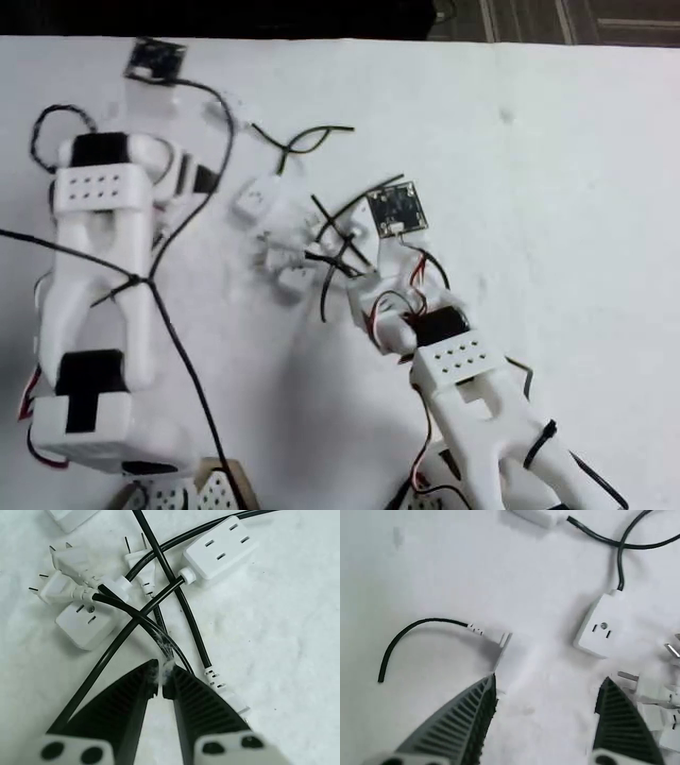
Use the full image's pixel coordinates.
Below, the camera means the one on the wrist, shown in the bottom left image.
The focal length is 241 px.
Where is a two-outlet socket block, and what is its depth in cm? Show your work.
Pixel: (220, 546)
Edge pixels: (193, 567), (247, 529)
Span in the image = √((247 - 193)² + (567 - 529)²) = 66 px
Physical span ≈ 4.7 cm
Depth = focal length · physical span / span in the image = 241 · 4.7 / 66 = 17.2 cm
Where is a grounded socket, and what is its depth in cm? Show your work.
Pixel: (85, 622)
Edge pixels: (71, 603), (105, 637)
Span in the image = √((105 - 71)² + (637 - 603)²) = 48 px
Physical span ≈ 3.3 cm
Depth = focal length · physical span / span in the image = 241 · 3.3 / 48 = 16.6 cm
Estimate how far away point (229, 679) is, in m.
0.171
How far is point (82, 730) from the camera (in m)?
0.082
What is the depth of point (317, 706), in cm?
16.3
